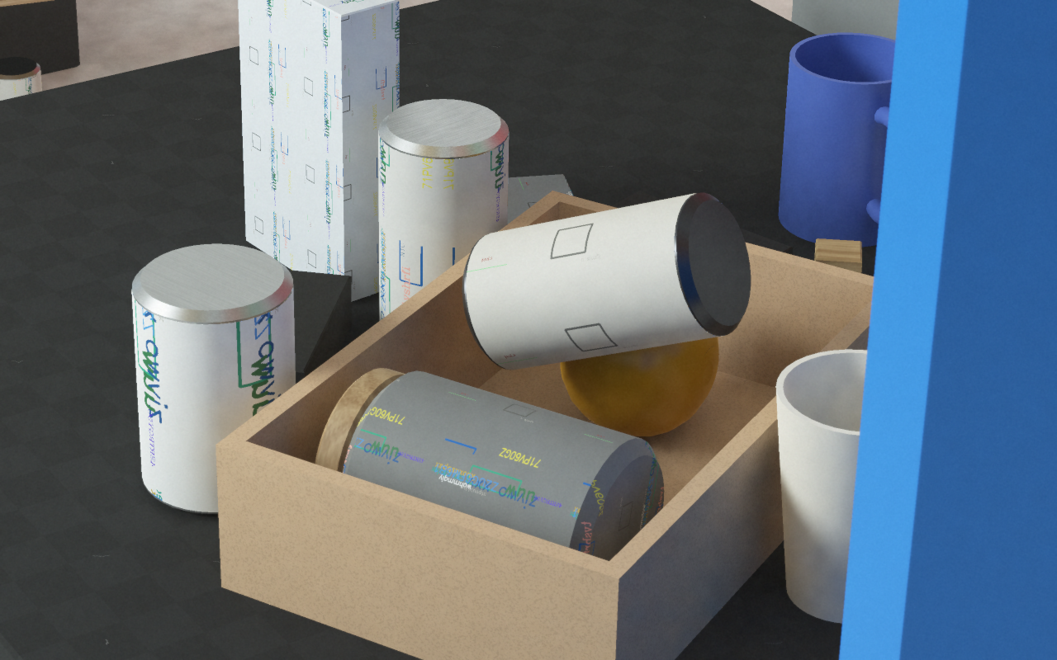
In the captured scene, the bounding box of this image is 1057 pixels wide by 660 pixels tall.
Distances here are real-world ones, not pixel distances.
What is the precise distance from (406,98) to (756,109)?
0.713 ft

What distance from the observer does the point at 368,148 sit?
1445 mm

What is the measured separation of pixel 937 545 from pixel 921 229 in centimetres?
7.9

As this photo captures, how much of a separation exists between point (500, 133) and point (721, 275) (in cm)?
18.6

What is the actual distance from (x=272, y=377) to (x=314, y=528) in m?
0.099

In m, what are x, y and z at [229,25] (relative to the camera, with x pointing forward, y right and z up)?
(3.885, -0.421, 0.429)

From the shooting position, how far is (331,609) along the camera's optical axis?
3.975ft

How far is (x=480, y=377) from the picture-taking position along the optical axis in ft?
4.579

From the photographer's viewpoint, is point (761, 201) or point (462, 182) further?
point (761, 201)

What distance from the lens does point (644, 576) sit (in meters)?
1.144

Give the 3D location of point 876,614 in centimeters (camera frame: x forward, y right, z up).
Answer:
(62.8, 7.9, -6.5)

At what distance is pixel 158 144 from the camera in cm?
165.0

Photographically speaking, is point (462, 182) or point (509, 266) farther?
point (462, 182)

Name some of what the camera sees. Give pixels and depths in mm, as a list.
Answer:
- can (437, 190): 1376 mm

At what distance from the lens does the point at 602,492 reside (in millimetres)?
1171

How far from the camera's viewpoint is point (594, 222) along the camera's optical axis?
4.143ft

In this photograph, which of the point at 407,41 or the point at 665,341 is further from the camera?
the point at 407,41

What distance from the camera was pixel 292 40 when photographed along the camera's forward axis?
1.440 m
